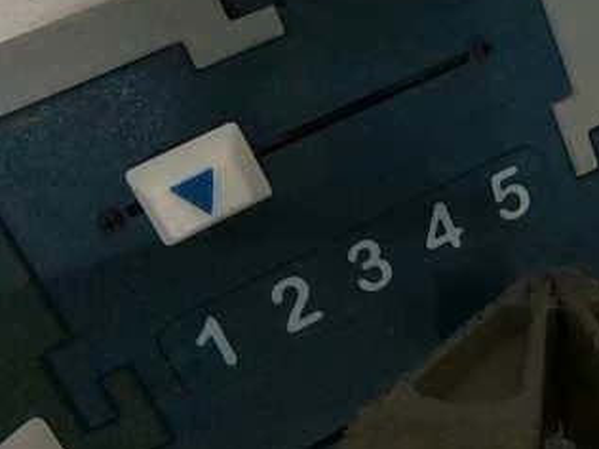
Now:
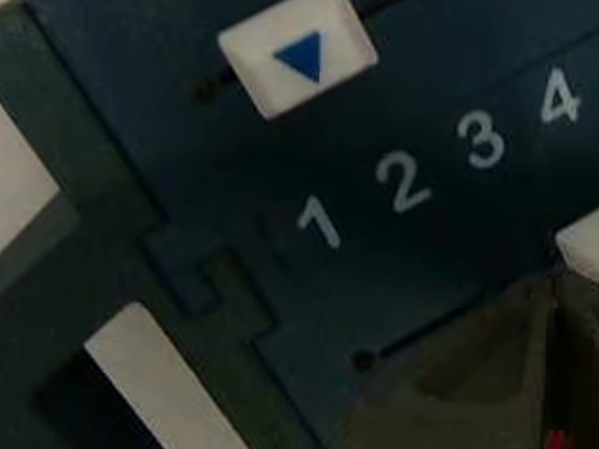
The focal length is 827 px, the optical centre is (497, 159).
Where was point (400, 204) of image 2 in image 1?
[293, 324]
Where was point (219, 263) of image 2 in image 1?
[119, 380]
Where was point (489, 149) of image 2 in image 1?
[378, 274]
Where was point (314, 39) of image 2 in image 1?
[208, 175]
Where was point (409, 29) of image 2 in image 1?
[301, 167]
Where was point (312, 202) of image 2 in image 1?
[210, 322]
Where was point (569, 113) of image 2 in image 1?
[452, 241]
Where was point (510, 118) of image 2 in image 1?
[397, 247]
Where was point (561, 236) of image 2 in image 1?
hidden
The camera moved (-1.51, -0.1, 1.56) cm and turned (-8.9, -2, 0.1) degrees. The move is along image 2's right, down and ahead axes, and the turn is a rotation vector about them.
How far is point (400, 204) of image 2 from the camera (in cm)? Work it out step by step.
In image 1: (293, 324)
Lens distortion: small
Corrected for the turn = (293, 324) rotated by (8.9, 2, -0.1) degrees = (327, 193)
Shift in x = 327 − 400 = -73 px
Pixels from centre = 327 − 497 = -170 px
Depth = (focal length × move right − pixels from centre × move ahead) / shift = (827 × (-1.51) − (-170) × 1.56) / (-73) = (-1248.77 − (-265.2)) / (-73) = -983.57 / (-73) = 13.5 cm
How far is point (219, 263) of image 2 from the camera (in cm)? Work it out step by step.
In image 1: (119, 380)
Lens distortion: small
Corrected for the turn = (119, 380) rotated by (8.9, 2, -0.1) degrees = (164, 245)
Shift in x = 164 − 219 = -55 px
Pixels from centre = 164 − 497 = -333 px
Depth = (focal length × move right − pixels from centre × move ahead) / shift = (827 × (-1.51) − (-333) × 1.56) / (-55) = (-1248.77 − (-519.48)) / (-55) = -729.29 / (-55) = 13.3 cm
